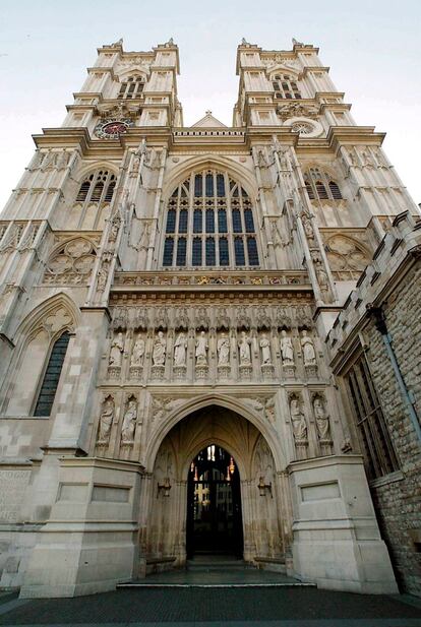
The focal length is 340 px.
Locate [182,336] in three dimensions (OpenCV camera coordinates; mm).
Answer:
(-931, 779, 11438)

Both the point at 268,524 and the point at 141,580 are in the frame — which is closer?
the point at 141,580

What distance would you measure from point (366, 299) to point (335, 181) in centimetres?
1518

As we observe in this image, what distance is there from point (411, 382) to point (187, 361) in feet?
20.6

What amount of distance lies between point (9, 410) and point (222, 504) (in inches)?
357

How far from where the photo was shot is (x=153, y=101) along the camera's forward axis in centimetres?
2602

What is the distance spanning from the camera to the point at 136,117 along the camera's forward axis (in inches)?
1017

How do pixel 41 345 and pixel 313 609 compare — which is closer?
pixel 313 609

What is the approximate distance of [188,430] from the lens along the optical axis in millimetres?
11891

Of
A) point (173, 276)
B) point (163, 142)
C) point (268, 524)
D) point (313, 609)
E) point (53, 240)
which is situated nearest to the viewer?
point (313, 609)

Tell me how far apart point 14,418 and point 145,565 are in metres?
6.44

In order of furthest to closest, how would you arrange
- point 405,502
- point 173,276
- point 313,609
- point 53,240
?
1. point 53,240
2. point 173,276
3. point 405,502
4. point 313,609

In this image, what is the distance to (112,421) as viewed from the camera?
9.89m

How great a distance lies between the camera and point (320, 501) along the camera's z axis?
7.71m

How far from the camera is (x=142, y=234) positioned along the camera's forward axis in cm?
1688

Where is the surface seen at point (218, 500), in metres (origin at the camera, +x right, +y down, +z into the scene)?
(0.32, 7.78, 14.28)

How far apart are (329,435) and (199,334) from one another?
16.2ft

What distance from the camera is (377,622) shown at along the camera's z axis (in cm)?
479

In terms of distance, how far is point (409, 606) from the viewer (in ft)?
18.2

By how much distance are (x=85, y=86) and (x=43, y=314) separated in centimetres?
2314

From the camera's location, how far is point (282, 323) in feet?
38.1

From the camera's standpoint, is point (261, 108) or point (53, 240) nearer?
point (53, 240)

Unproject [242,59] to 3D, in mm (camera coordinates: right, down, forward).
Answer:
(2900, -23017, 31094)
